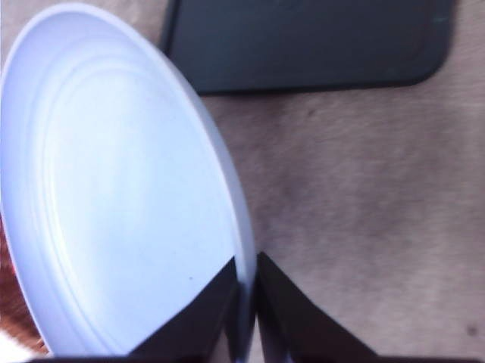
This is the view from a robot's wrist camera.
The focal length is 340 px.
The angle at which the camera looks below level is 54°.
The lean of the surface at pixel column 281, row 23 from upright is 89°.
